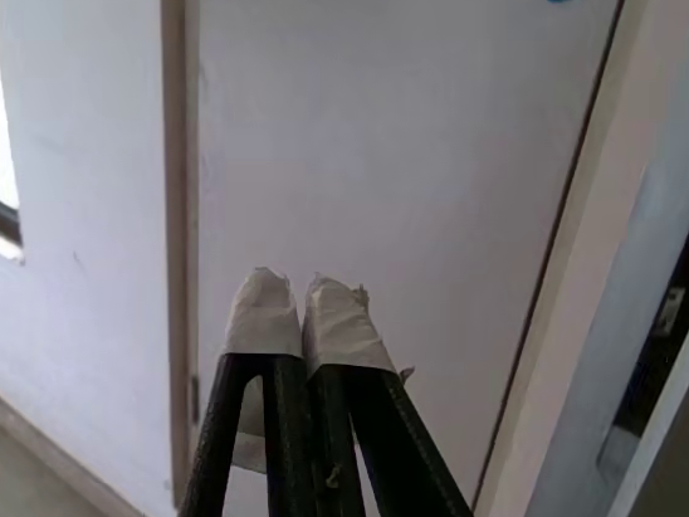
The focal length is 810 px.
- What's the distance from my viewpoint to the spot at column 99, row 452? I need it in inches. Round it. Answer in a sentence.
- The depth of the spot at column 99, row 452 is 64 inches.
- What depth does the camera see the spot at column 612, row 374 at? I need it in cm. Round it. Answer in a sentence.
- Seen from the camera, the spot at column 612, row 374 lies at a depth of 63 centimeters.
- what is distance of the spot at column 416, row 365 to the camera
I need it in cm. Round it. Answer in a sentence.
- In camera coordinates, the spot at column 416, row 365 has a depth of 104 centimeters.
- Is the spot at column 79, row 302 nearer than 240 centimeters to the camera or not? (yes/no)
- Yes
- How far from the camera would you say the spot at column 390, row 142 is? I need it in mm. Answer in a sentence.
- The camera sees the spot at column 390, row 142 at a depth of 951 millimeters.
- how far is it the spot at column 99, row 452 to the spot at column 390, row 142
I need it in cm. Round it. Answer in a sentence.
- The real-world distance between the spot at column 99, row 452 and the spot at column 390, row 142 is approximately 102 centimeters.
